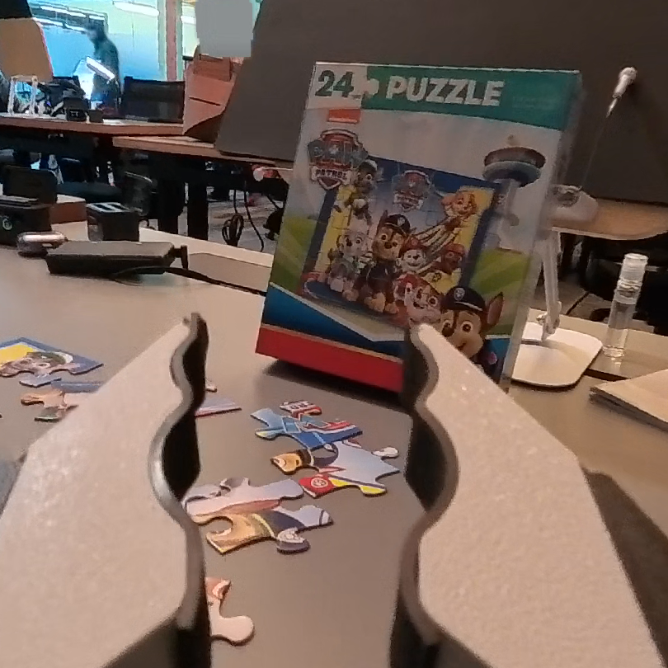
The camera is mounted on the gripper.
What is the direct line distance between the surface at (336,396) and the surface at (317,110) (cm)? 20.5cm.
What is the direct line distance between the surface at (564,196) and the surface at (239,254) (cm)? 50.9cm.
What is the direct line distance between the surface at (288,416) and the surface at (519,43) (cm)? 31.2cm.
Estimate the distance between the camera and the surface at (519,43). I need it in cm. 49.5cm.
